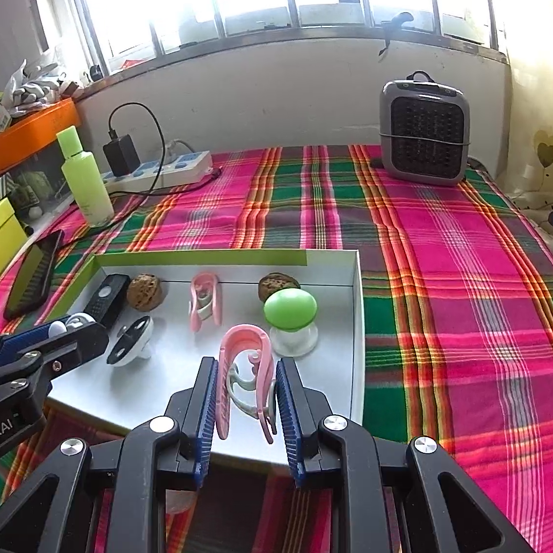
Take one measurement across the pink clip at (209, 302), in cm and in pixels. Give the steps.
Physical span ≈ 2.3 cm
Edge pixels: (191, 302), (221, 302)
Apparent span = 221 − 191 = 30 px
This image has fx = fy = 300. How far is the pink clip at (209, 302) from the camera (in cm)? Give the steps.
Depth = focal length × physical span / apparent span = 300 × 2.3 / 30 = 23.0 cm
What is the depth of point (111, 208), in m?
0.400
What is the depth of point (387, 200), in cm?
30.0
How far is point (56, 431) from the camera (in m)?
0.176
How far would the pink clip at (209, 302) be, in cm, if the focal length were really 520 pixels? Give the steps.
Depth = focal length × physical span / apparent span = 520 × 2.3 / 30 = 39.9 cm
